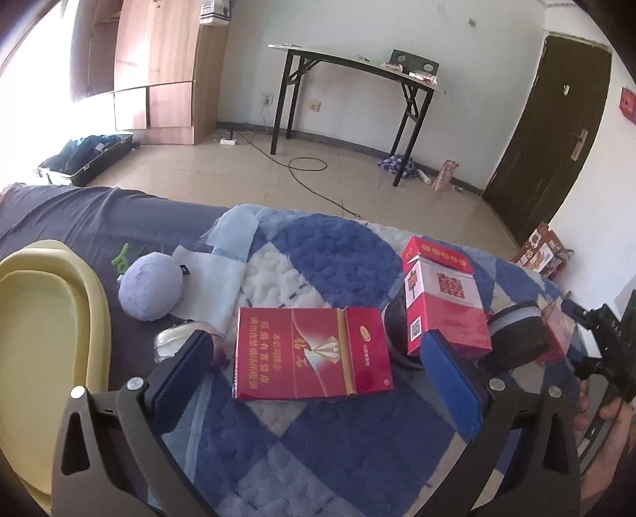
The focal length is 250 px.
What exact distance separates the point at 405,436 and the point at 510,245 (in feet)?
6.453

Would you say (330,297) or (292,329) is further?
(330,297)

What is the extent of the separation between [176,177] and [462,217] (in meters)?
1.814

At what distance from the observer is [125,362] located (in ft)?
0.438

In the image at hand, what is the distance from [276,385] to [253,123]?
1.954 m

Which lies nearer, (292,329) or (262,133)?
(292,329)

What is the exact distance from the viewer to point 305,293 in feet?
0.661

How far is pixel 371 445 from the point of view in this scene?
0.133 meters

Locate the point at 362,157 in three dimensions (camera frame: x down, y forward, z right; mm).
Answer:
(-792, 1694, 357)

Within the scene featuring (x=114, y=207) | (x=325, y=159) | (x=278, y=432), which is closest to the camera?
(x=278, y=432)

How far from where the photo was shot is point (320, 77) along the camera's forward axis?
1.358 metres

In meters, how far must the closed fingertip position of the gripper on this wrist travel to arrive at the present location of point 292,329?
0.012

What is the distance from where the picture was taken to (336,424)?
0.140 m

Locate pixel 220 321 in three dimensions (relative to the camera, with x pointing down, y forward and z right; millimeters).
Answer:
(42, 172, -70)

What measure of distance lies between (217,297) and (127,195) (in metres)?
0.208

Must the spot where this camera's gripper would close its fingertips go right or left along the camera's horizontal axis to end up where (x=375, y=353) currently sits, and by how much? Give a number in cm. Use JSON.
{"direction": "right", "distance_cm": 3.4}

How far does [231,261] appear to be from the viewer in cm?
20.4

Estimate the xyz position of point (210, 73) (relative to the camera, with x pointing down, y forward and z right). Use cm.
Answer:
(-127.2, 117.6, -69.1)

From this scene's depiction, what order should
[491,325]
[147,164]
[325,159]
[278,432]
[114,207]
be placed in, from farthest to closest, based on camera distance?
[325,159], [147,164], [114,207], [491,325], [278,432]

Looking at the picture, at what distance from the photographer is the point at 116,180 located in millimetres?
1013

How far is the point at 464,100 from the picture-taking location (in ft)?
4.387

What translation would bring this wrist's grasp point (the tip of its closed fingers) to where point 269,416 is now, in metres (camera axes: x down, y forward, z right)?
(0.064, 0.006, -0.029)

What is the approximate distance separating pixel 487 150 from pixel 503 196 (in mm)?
426

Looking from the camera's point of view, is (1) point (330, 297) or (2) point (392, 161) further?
(2) point (392, 161)

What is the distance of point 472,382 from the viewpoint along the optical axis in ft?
0.203

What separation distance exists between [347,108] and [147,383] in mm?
1894

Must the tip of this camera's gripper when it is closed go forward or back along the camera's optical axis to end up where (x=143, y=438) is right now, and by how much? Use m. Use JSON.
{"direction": "back", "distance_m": 0.090}
